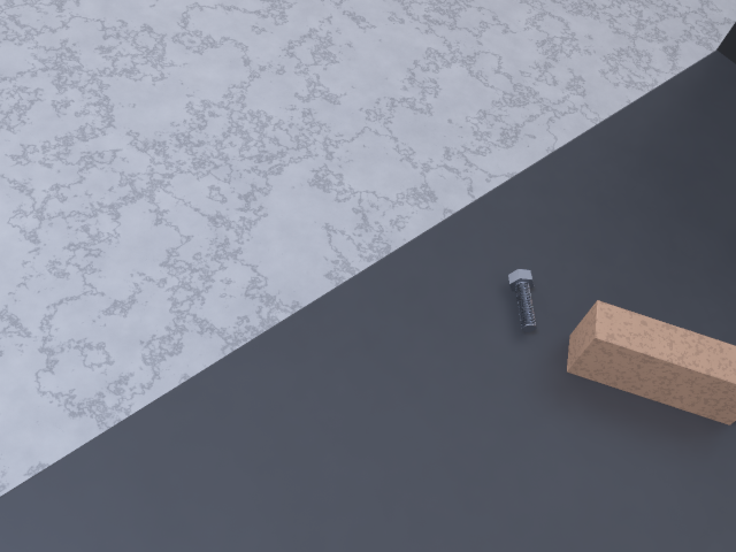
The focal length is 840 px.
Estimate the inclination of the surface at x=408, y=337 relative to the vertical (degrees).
90°.
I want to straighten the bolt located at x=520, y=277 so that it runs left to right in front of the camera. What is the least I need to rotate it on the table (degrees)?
88°.
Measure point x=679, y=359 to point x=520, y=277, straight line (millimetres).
138 millimeters.
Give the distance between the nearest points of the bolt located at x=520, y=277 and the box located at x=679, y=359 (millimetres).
32 millimeters.
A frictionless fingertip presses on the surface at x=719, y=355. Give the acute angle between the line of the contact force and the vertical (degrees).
0°.
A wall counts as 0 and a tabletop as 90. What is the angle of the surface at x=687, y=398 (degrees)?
0°.
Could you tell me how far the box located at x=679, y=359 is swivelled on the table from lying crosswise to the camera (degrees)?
13°.
